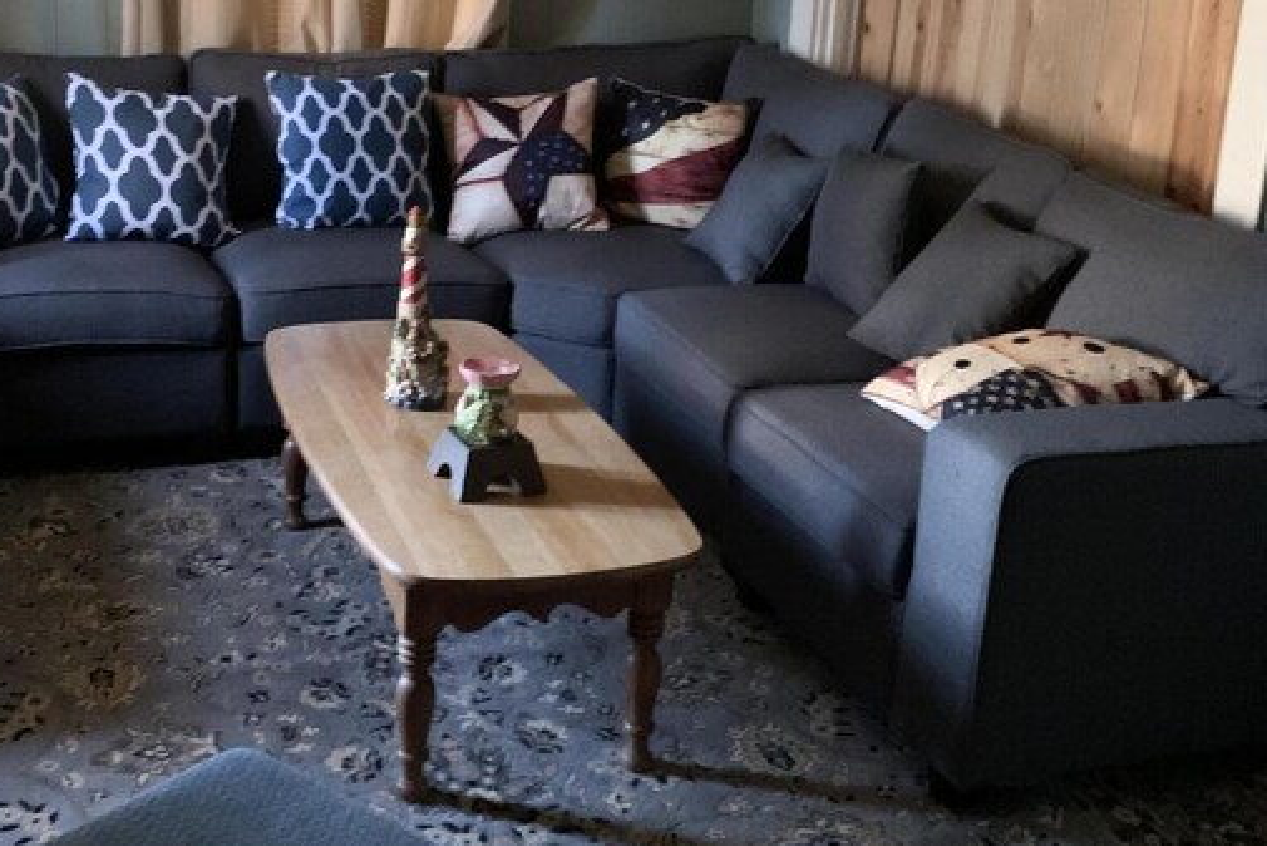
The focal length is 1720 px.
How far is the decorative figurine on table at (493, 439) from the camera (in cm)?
273.6
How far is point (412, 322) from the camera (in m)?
3.072
